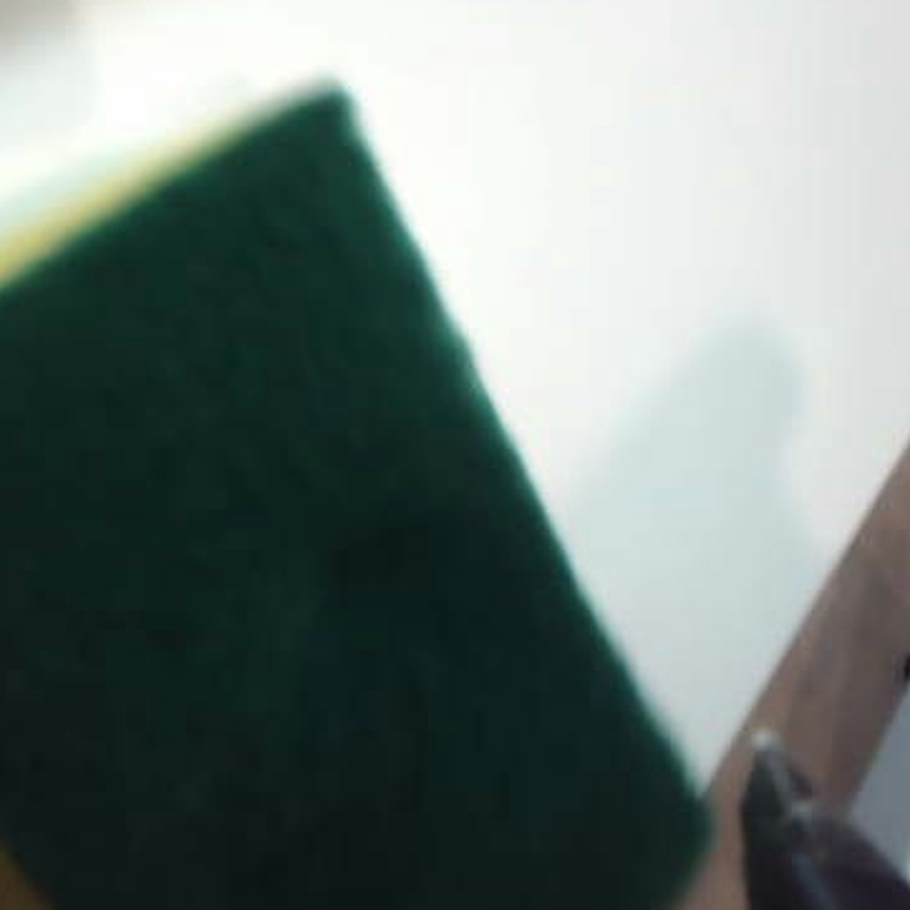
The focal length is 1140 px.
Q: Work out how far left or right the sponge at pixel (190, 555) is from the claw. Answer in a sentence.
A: The horizontal offset in the image from the tool tip to the sponge at pixel (190, 555) is 0.015 m to the left.
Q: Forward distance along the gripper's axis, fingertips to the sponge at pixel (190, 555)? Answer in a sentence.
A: Depth-wise, along the approach, the sponge at pixel (190, 555) lies in front of the fingers by 0.032 m.
